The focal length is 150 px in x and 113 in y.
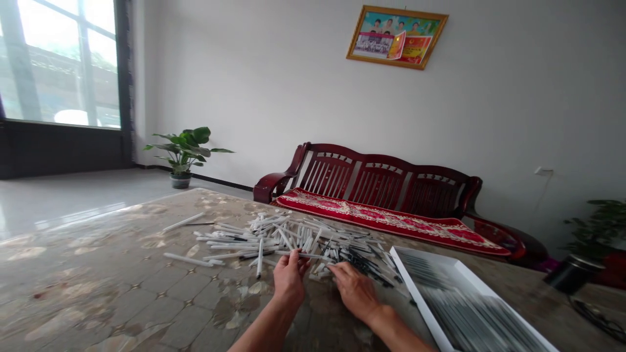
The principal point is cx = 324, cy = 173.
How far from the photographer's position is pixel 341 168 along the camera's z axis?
4.948 ft

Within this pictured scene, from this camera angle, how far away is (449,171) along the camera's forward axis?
4.864 feet

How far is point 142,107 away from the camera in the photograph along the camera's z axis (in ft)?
5.54

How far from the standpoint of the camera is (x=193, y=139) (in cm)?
151.6

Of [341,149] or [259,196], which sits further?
[341,149]

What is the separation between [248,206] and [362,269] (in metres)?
0.54

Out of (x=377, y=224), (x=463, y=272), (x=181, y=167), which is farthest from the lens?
(x=181, y=167)

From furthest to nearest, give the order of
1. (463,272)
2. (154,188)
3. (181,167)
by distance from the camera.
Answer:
(154,188) → (181,167) → (463,272)

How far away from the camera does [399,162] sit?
4.861 ft

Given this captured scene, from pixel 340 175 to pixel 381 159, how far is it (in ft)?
1.47

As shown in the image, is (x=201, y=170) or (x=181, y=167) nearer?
(x=181, y=167)

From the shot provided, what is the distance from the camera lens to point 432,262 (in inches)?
21.56

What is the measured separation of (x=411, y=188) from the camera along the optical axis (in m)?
1.49

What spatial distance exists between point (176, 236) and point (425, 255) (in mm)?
836

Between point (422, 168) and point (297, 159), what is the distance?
1.21m

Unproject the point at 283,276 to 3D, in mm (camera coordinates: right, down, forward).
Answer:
(-85, 281, 318)

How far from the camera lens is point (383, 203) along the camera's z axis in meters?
1.47

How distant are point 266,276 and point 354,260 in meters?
0.26

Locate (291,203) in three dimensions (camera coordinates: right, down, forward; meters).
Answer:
(-0.229, 0.269, 1.052)

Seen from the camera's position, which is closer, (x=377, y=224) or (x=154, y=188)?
(x=377, y=224)

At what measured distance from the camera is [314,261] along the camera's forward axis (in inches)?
17.79

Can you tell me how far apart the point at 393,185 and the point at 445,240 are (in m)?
0.67

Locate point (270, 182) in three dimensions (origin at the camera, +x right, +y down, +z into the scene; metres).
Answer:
(-0.365, 0.074, 1.038)
